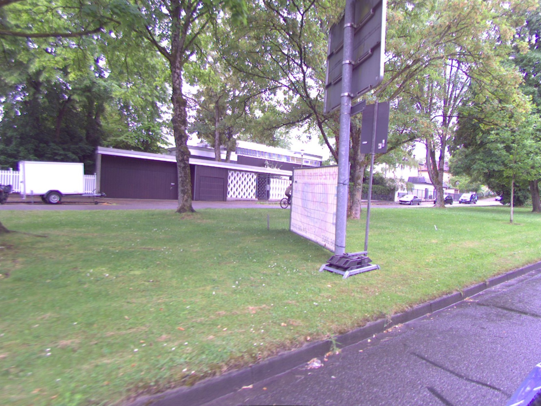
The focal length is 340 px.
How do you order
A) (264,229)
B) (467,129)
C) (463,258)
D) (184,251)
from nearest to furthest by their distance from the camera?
(184,251) → (463,258) → (264,229) → (467,129)

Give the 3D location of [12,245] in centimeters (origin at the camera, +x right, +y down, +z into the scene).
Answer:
(-435, 69, 578)

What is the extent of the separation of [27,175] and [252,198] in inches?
727

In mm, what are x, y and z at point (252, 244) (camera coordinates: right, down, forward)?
(-384, 885, 7409)

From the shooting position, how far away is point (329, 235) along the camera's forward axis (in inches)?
289

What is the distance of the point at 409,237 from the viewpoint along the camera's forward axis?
937 cm

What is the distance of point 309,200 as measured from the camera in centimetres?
839

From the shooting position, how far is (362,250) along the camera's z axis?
6.91 meters

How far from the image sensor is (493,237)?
10679mm

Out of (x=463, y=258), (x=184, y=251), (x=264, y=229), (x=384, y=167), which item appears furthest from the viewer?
(x=384, y=167)

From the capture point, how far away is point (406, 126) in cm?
1324

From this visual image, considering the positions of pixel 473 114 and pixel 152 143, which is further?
pixel 152 143

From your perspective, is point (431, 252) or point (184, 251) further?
point (431, 252)

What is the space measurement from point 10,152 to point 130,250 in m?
18.9

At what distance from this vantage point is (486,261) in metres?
7.02

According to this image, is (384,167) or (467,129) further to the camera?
(384,167)

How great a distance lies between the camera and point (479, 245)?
28.7ft

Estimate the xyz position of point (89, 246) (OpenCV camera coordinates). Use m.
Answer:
(-3.40, 0.79, 6.39)

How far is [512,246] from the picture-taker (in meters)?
8.99

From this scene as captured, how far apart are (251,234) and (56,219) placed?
18.5ft

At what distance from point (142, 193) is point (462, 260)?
24.5m

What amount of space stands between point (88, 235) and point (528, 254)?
10.2 meters

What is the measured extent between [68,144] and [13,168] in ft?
10.8
